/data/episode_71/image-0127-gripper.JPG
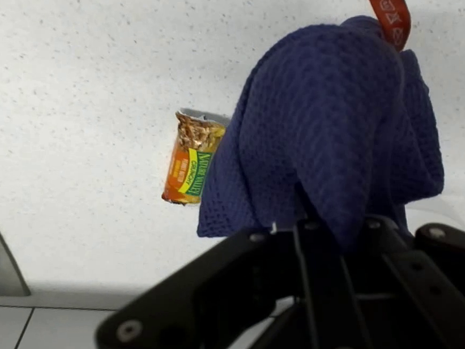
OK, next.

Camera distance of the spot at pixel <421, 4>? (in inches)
12.0 inches

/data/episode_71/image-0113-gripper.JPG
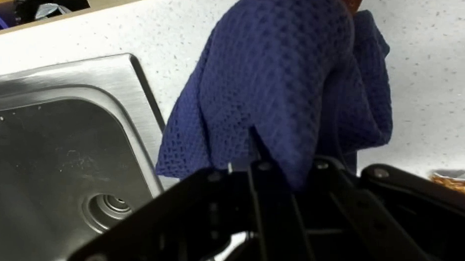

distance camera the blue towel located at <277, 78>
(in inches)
5.0 inches

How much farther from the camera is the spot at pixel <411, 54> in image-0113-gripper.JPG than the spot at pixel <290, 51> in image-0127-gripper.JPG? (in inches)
6.6 inches

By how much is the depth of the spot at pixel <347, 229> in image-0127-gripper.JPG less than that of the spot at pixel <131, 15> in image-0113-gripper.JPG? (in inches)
7.1 inches

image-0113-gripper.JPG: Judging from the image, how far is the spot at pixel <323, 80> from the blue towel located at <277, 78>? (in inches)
0.7 inches

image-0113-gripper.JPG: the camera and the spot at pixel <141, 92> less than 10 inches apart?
nope

